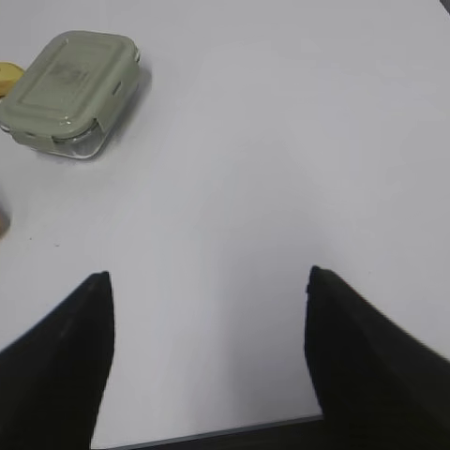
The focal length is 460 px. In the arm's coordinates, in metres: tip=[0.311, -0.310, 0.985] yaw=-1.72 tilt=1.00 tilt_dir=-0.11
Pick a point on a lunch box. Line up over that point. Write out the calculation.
Lunch box: pixel (69, 91)
Spot straight below the gripper: (220, 427)
Error right in the image ≈ -0.132 m
Error up in the image ≈ 0.281 m
Image right, in the arm's axes = (cos(yaw), sin(yaw)) = (cos(-1.72), sin(-1.72)) = (-0.149, -0.989)
Image up, in the arm's axes = (-sin(yaw), cos(yaw)) = (0.989, -0.149)
Move = error right * image right + error up * image up = -0.132 * (-0.149, -0.989) + 0.281 * (0.989, -0.149) = (0.298, 0.089) m
Target = tip + move = (0.311, -0.310) + (0.298, 0.089) = (0.609, -0.221) m
Length of the move = sqrt(0.298^2 + 0.089^2) = 0.311 m
Lined up before moving (within 0.02 m)? 0.311 >= 0.02, so no
